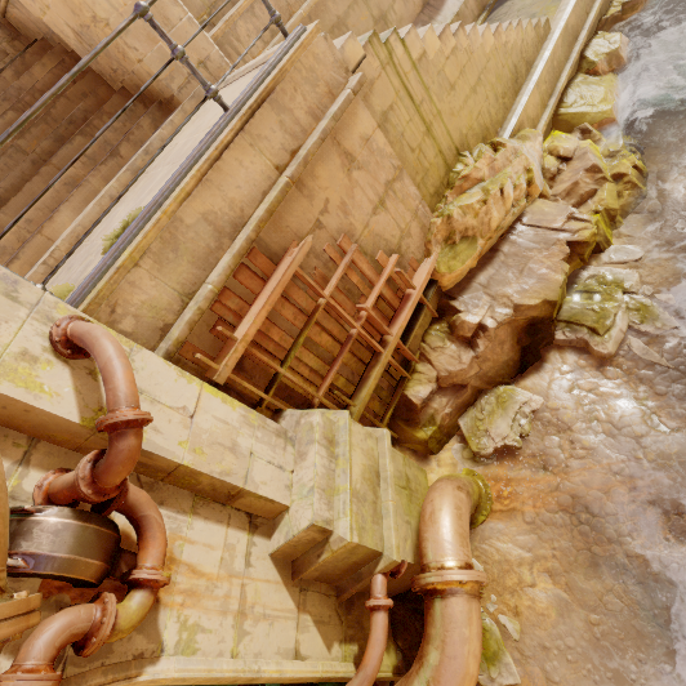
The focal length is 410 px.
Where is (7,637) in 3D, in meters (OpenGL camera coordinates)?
(-1.03, -0.90, -1.39)

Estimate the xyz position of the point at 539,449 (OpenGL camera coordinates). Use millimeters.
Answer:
(2493, -1324, -5209)

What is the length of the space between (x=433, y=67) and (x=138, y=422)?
19.3 feet

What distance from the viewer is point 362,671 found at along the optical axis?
3623 mm

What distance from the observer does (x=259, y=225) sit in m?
3.92

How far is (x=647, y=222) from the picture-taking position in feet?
20.1

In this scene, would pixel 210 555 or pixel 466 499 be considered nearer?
pixel 210 555

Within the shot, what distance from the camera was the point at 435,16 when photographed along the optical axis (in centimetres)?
884

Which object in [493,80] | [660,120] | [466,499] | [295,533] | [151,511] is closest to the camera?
[151,511]

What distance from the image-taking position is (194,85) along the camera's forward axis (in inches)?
217

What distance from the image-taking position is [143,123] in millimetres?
5401

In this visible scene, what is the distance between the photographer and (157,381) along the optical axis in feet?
10.0

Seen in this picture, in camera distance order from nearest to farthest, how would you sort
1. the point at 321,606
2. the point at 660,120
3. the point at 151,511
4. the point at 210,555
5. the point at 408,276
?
1. the point at 151,511
2. the point at 210,555
3. the point at 321,606
4. the point at 408,276
5. the point at 660,120

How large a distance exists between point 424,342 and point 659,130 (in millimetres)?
6542

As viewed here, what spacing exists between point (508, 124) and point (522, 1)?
16.1 ft

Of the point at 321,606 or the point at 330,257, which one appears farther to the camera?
the point at 330,257

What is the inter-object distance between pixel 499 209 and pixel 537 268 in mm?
1052

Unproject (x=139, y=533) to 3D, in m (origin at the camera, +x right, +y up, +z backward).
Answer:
(-1.19, -1.11, -2.58)

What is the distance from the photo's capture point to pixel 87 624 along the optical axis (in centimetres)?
217

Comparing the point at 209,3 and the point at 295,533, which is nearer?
the point at 295,533

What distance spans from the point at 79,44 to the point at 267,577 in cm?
669

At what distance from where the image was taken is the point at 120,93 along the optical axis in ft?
18.5

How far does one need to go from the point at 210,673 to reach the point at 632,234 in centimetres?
735
